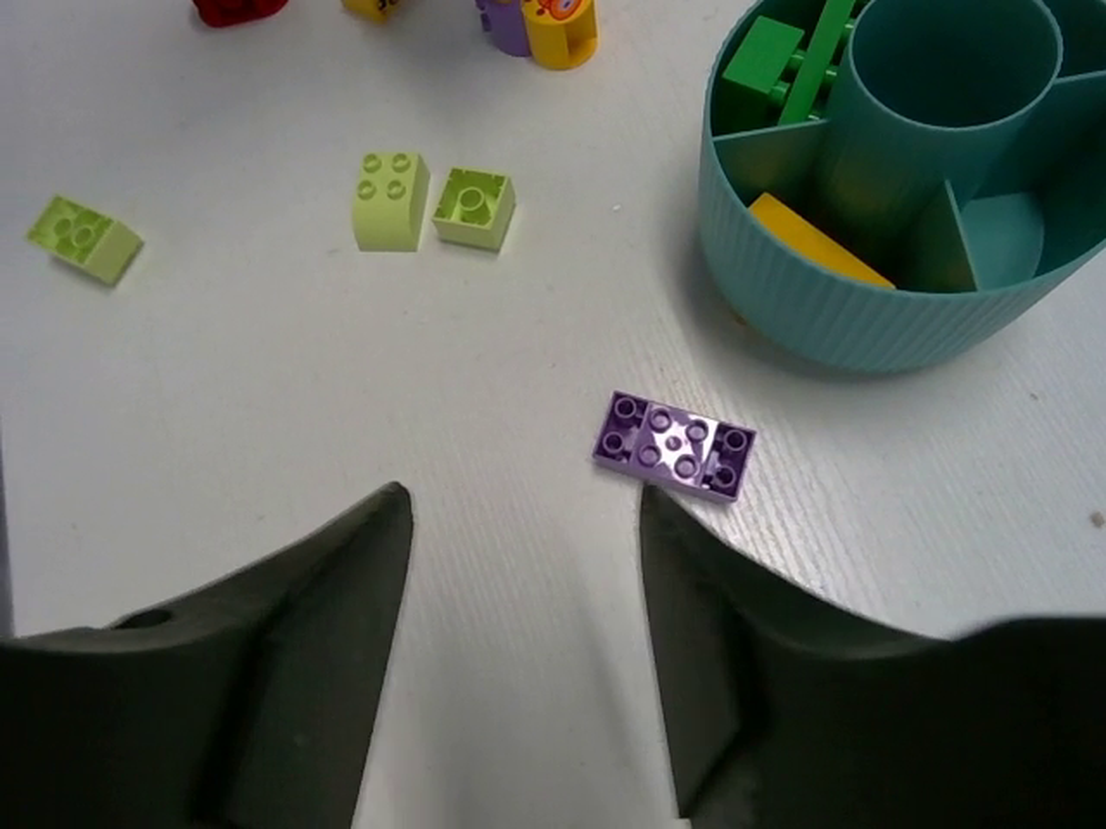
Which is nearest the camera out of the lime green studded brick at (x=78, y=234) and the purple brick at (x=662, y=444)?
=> It looks like the purple brick is nearer.
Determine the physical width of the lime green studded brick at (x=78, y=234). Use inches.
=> Looks like 1.2 inches.
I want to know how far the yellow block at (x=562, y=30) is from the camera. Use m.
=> About 0.348 metres.
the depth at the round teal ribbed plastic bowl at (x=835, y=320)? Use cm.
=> Approximately 24.4 centimetres.
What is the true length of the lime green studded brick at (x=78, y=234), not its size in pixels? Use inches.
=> Probably 2.2 inches.
